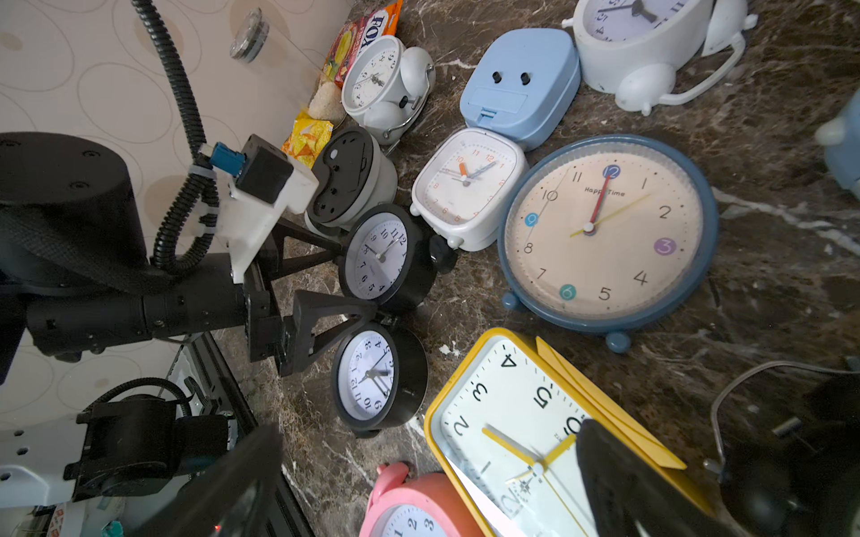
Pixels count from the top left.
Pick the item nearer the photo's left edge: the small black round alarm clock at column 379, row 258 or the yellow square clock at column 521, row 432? the small black round alarm clock
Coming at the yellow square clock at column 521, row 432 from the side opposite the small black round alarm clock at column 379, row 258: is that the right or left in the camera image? right
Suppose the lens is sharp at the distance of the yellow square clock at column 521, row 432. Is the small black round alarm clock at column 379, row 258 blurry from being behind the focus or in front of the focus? behind the focus
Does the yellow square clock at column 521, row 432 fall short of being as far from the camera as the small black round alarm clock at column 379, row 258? yes
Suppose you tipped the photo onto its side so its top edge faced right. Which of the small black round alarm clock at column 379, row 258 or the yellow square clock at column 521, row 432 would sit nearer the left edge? the yellow square clock
